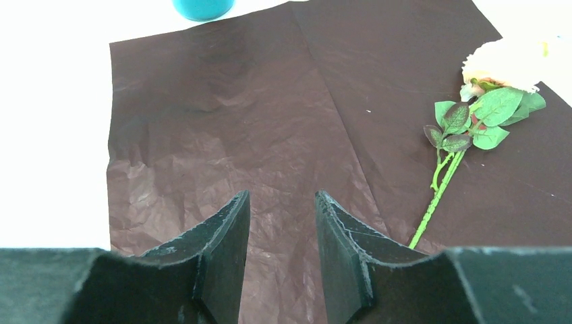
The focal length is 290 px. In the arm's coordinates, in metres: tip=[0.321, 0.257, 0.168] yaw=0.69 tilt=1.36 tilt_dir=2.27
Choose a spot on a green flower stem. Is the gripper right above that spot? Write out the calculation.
Green flower stem: pixel (455, 162)
Going straight down, the gripper lands at: (289, 252)
Offset right in the picture ≈ 0.175 m
Offset up in the picture ≈ 0.086 m
Picture right, in the arm's axes = (cos(yaw), sin(yaw)) = (cos(0.69), sin(0.69)) = (0.771, 0.637)
Picture up, in the arm's axes = (-sin(yaw), cos(yaw)) = (-0.637, 0.771)
Move = offset right × picture right + offset up × picture up = 0.175 × (0.771, 0.637) + 0.086 × (-0.637, 0.771) = (0.080, 0.178) m
New position = tip + move = (0.321, 0.257) + (0.080, 0.178) = (0.401, 0.435) m
Distance to move = √(0.080² + 0.178²) = 0.195 m
Lined up (within 0.02 m)? 0.195 ≥ 0.02, so no
